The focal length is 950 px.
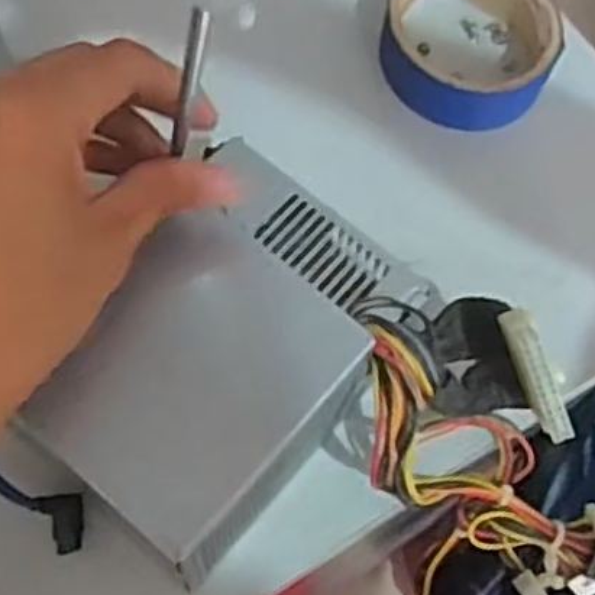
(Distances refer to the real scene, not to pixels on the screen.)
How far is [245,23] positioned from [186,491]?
273 mm

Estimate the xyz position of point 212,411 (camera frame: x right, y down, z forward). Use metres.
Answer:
(-0.030, 0.040, 0.335)

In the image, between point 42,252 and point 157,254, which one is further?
point 157,254

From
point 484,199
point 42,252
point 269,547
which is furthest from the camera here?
point 484,199

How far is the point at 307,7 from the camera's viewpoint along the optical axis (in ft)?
1.64

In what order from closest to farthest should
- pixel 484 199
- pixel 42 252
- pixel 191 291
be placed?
pixel 42 252, pixel 191 291, pixel 484 199

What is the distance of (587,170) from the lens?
480 mm

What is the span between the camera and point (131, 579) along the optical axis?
0.38 meters

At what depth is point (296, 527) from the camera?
0.40 meters

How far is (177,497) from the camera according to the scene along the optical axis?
1.045 ft

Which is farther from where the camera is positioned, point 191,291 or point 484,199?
point 484,199

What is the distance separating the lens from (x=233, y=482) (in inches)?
12.68

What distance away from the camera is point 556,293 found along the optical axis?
0.45 metres

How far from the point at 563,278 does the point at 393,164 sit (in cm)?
10.2

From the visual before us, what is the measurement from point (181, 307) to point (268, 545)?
11.3cm

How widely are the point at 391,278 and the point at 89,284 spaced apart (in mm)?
134

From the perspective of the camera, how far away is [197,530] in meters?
0.31

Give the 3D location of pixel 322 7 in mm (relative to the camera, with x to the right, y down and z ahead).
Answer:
(13, -155, 501)

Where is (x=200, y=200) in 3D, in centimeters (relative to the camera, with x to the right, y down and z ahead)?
(-3.4, -3.4, 32.7)

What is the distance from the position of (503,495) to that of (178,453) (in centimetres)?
15.6

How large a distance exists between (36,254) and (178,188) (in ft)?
0.20

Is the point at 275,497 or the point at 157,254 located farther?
the point at 275,497

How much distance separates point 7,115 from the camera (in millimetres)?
271
